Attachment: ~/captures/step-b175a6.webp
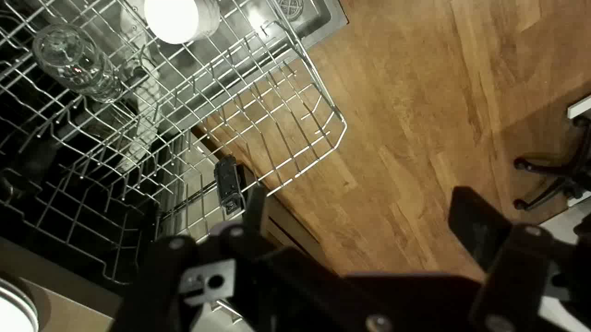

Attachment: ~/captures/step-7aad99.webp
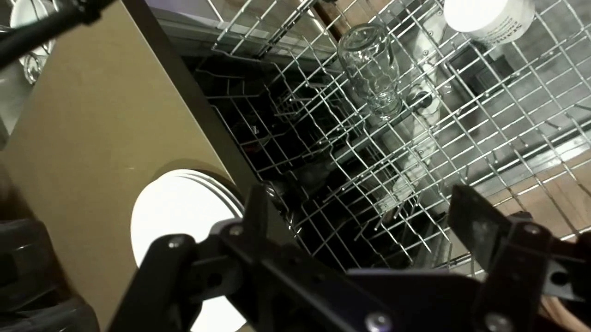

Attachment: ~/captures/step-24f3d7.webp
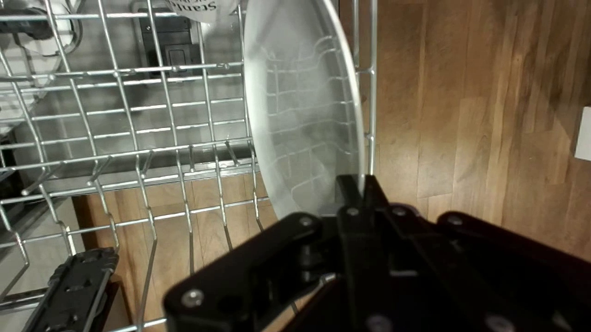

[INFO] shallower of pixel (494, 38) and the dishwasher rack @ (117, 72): the dishwasher rack @ (117, 72)
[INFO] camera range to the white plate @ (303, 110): 0.226 metres
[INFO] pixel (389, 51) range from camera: 1.027 metres
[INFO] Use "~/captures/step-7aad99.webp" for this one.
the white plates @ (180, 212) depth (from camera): 0.407 metres
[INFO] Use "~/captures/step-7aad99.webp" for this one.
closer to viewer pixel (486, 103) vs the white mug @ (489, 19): the white mug @ (489, 19)
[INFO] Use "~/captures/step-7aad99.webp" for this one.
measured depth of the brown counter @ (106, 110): 0.483 metres
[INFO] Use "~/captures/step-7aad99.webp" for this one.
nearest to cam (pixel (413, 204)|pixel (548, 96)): pixel (548, 96)
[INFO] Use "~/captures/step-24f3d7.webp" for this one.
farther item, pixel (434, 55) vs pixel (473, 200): pixel (473, 200)
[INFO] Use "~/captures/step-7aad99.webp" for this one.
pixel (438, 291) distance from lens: 0.090 metres
